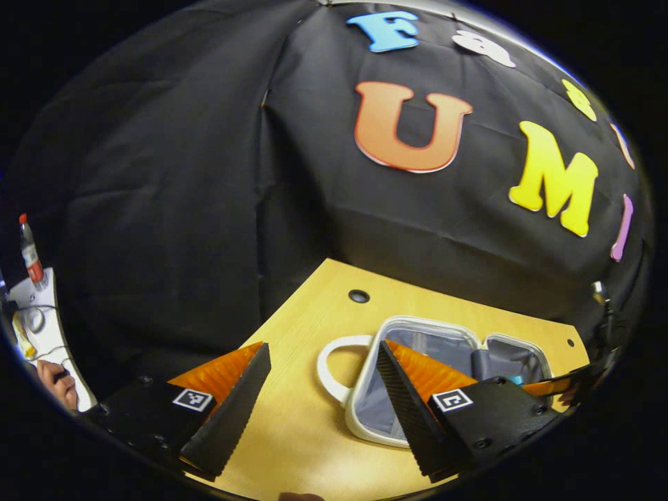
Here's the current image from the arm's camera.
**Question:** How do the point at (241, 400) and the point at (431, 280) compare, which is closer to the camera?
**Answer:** The point at (241, 400) is closest.

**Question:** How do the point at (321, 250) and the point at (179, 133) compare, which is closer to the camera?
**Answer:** The point at (179, 133) is closest.

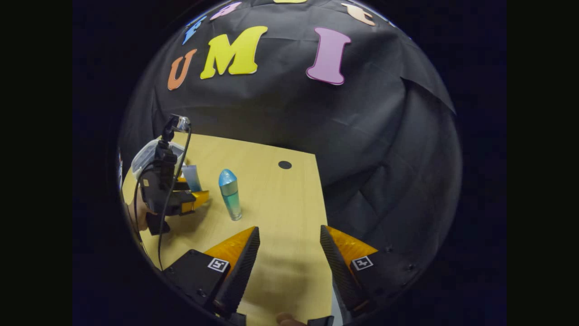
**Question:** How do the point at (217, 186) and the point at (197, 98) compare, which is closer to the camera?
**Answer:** The point at (217, 186) is closest.

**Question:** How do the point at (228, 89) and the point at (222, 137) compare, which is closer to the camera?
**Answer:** The point at (228, 89) is closest.

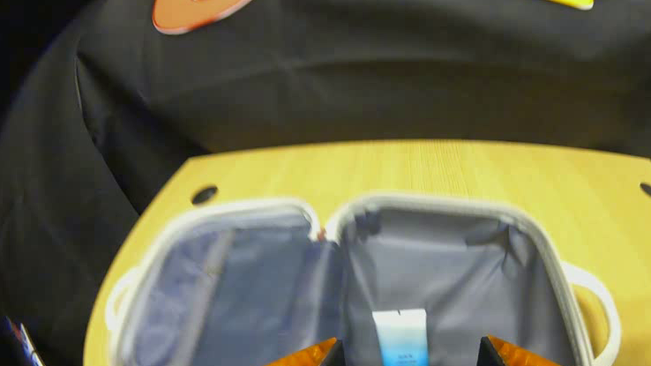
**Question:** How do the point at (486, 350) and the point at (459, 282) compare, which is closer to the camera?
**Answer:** The point at (486, 350) is closest.

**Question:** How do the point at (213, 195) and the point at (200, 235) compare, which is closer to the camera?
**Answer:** The point at (200, 235) is closest.

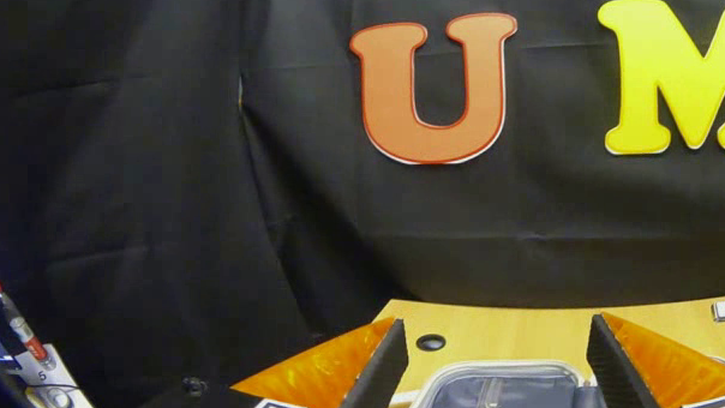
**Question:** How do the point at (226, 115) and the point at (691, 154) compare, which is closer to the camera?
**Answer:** The point at (691, 154) is closest.

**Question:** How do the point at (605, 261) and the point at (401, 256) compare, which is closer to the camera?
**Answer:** The point at (605, 261) is closest.

